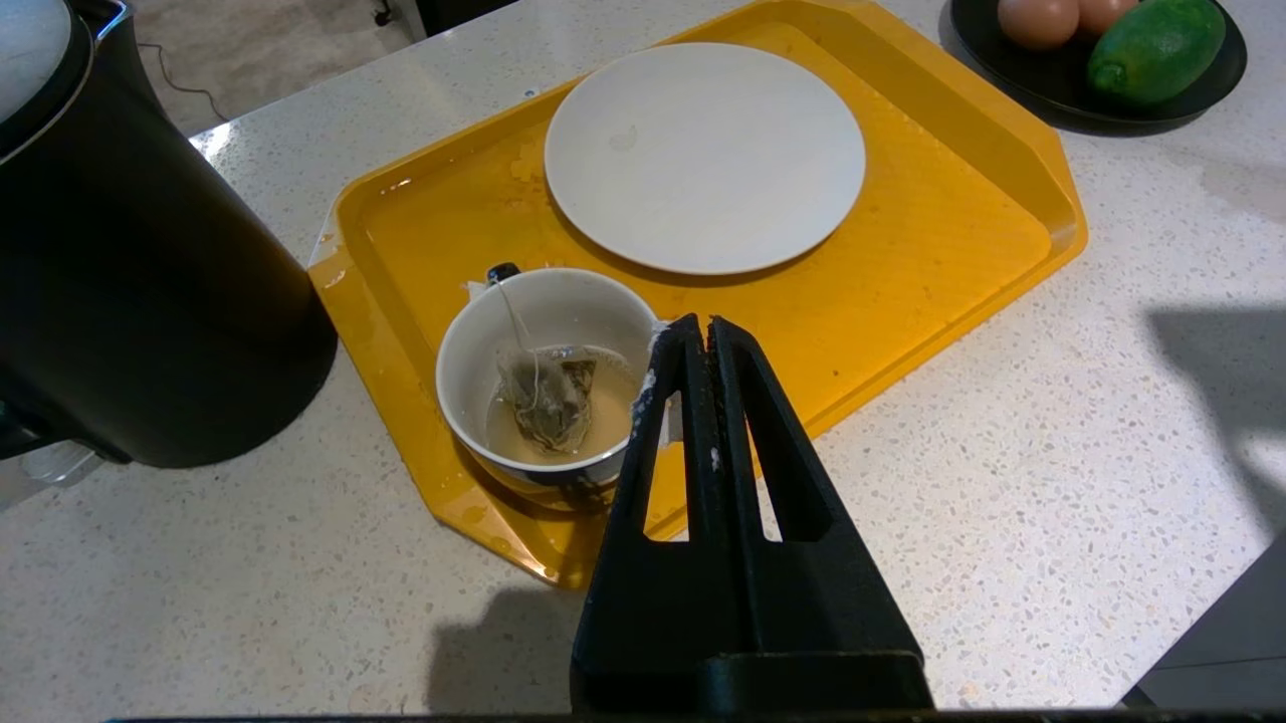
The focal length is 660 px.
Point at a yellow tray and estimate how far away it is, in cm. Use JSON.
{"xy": [933, 200], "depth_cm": 42.3}
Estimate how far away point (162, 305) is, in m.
0.264
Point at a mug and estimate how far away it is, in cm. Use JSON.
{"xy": [548, 386], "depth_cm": 30.5}
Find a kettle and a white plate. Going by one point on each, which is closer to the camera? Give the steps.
Kettle: at (132, 271), depth ~ 24.8 cm
White plate: at (703, 157), depth ~ 43.1 cm
Compare the depths: 24.8 < 43.1
Closer to the camera: kettle
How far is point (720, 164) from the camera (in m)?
0.428
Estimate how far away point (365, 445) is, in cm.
34.5
